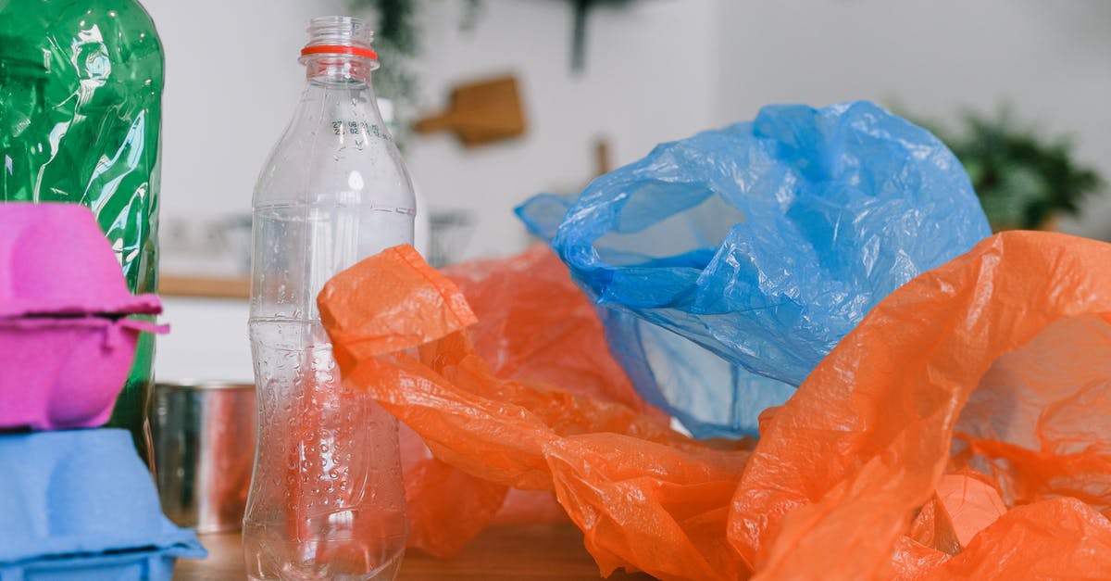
1. Find how much deeper the green potted plant near <1018, 170> is than the surface at <25, 362> in this image. Reply in plain English.
The green potted plant near <1018, 170> is 1280 millimetres farther back.
2. Of the surface at <492, 338> and the surface at <47, 67>, which has the smaller depth? Reply in plain English.
That's the surface at <47, 67>.
3. Work out how far the red bottle cap ring near <339, 50> is from the camera's viewpoint. Reply in plain English.
Estimated at 607 millimetres.
